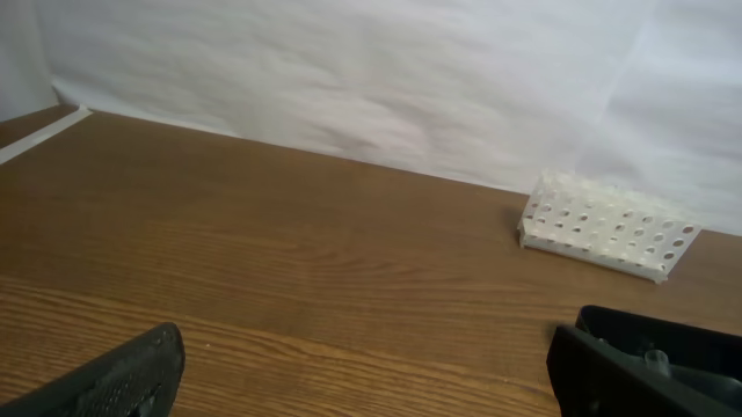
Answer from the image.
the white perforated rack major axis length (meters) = 0.187
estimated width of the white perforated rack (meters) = 0.096
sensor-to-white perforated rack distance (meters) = 0.451
